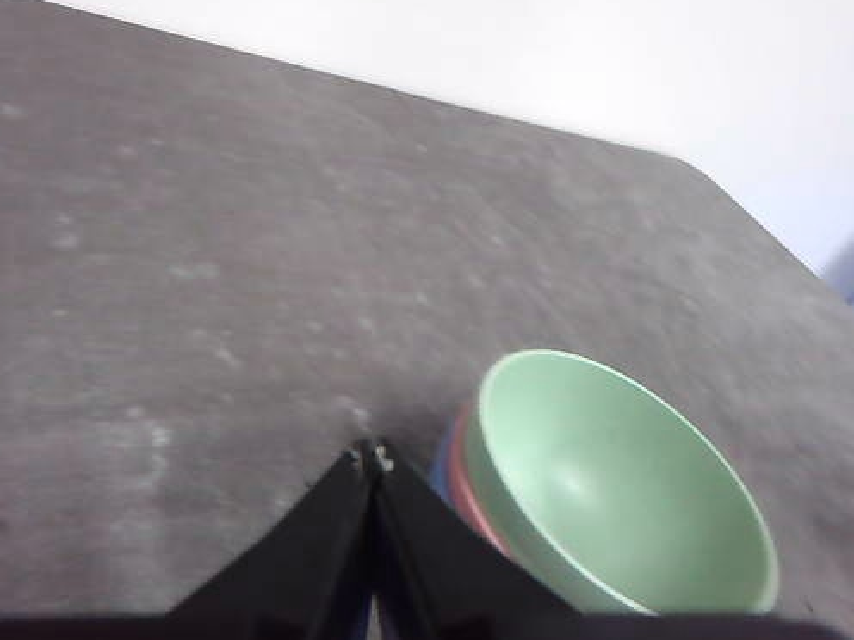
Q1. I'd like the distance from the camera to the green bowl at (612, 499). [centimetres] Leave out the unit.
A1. 42.0

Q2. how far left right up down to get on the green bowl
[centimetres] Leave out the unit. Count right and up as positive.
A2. 12.9, -17.2

